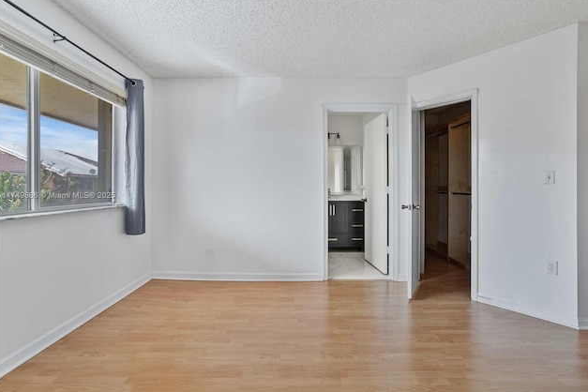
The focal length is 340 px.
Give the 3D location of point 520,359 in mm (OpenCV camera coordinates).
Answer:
(1408, 1019, 2117)

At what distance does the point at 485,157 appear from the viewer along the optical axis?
3229 millimetres

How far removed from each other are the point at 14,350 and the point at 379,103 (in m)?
3.86

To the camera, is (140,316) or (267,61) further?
(267,61)

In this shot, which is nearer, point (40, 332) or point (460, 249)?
point (40, 332)

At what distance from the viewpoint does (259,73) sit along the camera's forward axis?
12.5 feet

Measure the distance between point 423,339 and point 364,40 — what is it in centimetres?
244

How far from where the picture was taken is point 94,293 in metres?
2.84

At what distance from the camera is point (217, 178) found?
398 cm

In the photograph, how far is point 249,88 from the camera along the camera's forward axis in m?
3.97

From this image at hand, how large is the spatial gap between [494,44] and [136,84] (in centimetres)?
336

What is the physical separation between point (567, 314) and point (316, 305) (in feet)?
6.58

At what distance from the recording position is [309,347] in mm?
2275

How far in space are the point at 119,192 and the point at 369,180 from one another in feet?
10.1

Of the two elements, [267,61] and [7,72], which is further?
[267,61]

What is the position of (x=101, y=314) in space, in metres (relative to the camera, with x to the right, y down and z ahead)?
(-1.62, 1.00, 2.89)

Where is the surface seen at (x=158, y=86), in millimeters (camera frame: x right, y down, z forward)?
(-1596, -1283, 4007)

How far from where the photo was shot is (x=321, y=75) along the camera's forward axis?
3872 mm

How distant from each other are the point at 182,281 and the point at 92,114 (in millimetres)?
1997

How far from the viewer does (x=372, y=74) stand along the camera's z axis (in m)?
3.84

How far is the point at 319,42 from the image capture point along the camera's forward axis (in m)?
3.00

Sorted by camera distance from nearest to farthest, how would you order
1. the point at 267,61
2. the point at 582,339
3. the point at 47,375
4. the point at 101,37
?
the point at 47,375 < the point at 582,339 < the point at 101,37 < the point at 267,61

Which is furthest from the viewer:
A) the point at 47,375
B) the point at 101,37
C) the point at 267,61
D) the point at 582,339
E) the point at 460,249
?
the point at 460,249
